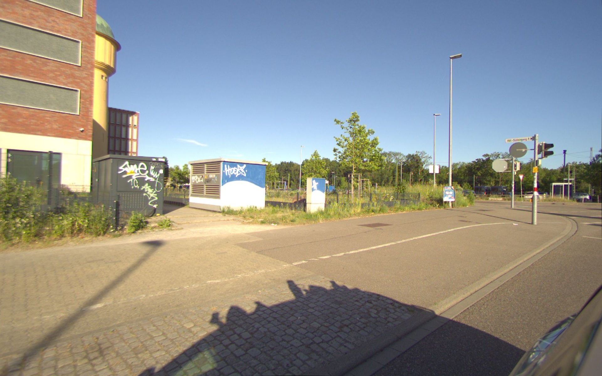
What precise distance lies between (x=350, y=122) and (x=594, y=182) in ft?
137

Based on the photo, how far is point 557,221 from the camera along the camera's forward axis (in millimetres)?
12582

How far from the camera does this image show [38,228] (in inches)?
268

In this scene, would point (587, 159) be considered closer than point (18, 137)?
No

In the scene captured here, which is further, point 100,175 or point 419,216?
point 419,216

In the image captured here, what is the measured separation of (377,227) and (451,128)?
1205 centimetres

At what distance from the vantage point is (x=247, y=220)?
33.3 ft

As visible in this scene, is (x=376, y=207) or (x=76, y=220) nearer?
(x=76, y=220)

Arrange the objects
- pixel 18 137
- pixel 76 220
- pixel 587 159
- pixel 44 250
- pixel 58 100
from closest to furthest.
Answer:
pixel 44 250
pixel 76 220
pixel 18 137
pixel 58 100
pixel 587 159

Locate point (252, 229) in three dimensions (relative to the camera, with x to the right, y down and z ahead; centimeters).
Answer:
(-128, 124, 891)

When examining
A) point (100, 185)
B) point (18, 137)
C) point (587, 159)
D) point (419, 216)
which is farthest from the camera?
point (587, 159)

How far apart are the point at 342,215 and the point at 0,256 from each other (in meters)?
9.30

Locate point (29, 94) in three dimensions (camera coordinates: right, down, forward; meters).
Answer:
(-15.70, -5.07, 18.26)

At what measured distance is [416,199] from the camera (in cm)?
1821

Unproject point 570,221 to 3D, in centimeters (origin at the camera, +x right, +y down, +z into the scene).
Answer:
(1129, 146, 1287)

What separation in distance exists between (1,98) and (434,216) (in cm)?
2333

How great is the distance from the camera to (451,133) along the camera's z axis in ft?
59.9

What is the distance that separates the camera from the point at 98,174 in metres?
10.5

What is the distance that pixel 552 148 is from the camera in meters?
11.7

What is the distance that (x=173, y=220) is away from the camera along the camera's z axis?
366 inches

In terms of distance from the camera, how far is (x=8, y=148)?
1770cm

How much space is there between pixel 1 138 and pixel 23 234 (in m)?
16.2

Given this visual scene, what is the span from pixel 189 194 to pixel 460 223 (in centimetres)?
1063
